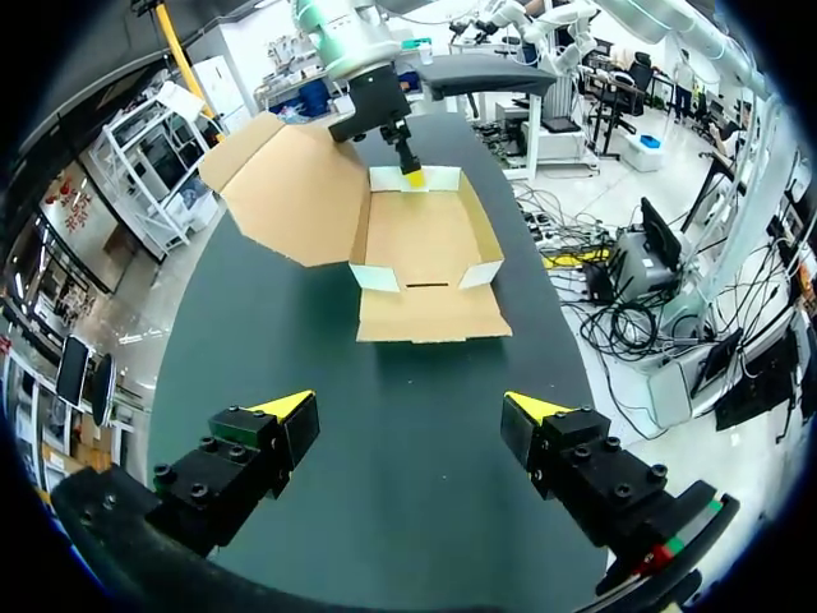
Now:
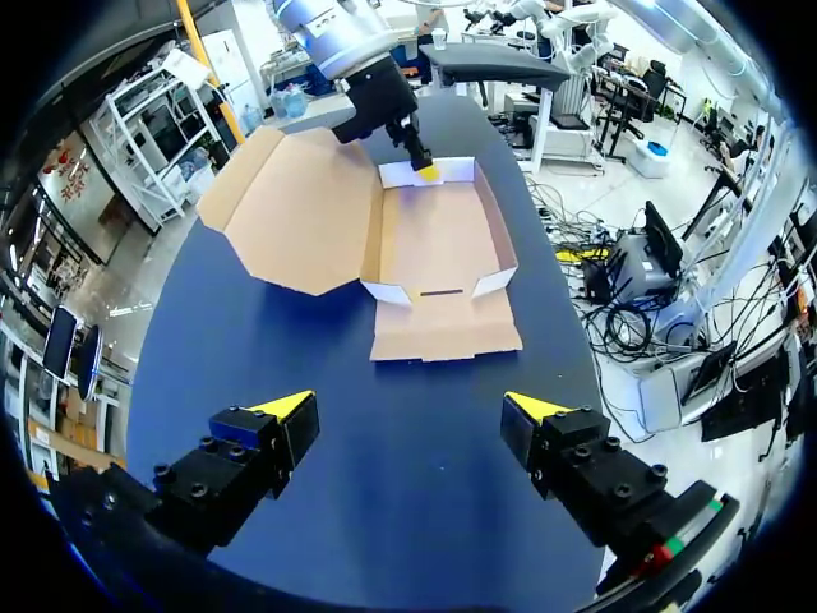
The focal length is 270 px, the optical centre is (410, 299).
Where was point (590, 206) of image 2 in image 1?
[588, 207]
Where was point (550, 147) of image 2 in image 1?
[544, 152]
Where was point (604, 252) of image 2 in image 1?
[605, 252]
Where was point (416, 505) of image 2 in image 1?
[421, 512]
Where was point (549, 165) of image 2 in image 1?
[544, 170]
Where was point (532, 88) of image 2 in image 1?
[522, 94]
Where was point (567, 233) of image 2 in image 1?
[567, 237]
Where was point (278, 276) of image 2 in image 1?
moved
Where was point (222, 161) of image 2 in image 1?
hidden
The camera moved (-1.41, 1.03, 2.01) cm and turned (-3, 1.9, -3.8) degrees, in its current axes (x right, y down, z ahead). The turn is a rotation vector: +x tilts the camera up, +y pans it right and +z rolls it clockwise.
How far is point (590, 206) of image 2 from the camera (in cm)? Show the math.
Match in image 1: (588, 207)
Lens distortion: too large to triangulate
Depth by eye ≈ 132.9 cm
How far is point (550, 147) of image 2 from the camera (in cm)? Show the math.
Match in image 1: (544, 152)
Lens distortion: too large to triangulate
Depth by eye ≈ 141.0 cm
